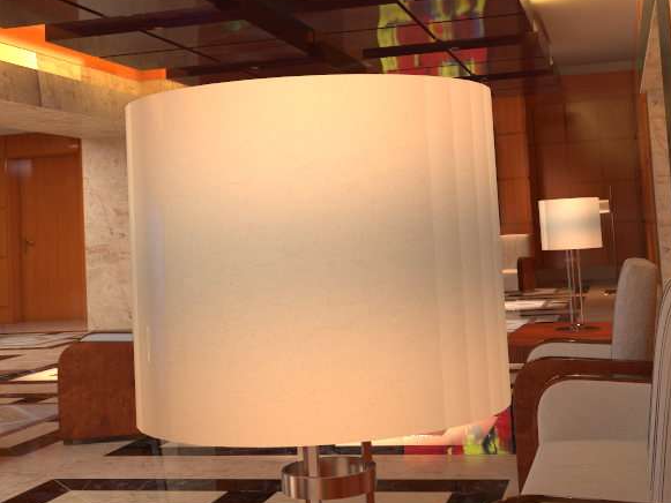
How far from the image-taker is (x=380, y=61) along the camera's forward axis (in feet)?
41.8

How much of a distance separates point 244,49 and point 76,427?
6.20 m

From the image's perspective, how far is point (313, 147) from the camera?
78 centimetres

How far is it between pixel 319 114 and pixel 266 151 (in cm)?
5

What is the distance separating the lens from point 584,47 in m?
17.7

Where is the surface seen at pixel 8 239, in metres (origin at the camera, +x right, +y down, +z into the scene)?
(-5.27, -0.21, 16.75)

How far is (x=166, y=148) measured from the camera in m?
0.82

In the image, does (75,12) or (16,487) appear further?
(75,12)

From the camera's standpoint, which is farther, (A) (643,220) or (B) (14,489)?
(A) (643,220)

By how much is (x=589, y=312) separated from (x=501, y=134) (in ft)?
19.1

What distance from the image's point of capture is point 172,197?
82 centimetres

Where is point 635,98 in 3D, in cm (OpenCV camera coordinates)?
(501, -254, 1676)

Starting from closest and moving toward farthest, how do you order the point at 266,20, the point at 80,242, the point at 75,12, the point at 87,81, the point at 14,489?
the point at 14,489, the point at 75,12, the point at 266,20, the point at 87,81, the point at 80,242

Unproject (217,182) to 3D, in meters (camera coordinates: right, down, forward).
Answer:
(-0.09, -0.05, 0.79)

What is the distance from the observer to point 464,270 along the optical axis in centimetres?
83

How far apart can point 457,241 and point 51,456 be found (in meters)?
5.48

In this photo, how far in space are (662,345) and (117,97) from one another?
1116 centimetres

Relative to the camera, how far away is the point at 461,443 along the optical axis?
18.2ft

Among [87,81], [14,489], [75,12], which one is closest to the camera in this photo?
[14,489]

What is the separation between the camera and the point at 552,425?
12.2ft

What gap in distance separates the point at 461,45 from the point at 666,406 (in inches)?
403

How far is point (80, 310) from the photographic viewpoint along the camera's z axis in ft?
55.2

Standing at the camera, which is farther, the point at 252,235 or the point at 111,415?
the point at 111,415
